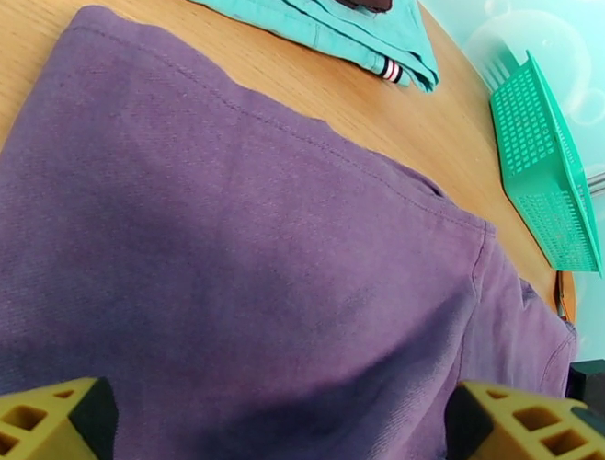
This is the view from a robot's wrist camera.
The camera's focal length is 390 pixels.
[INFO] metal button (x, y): not found
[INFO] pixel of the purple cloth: 243,242
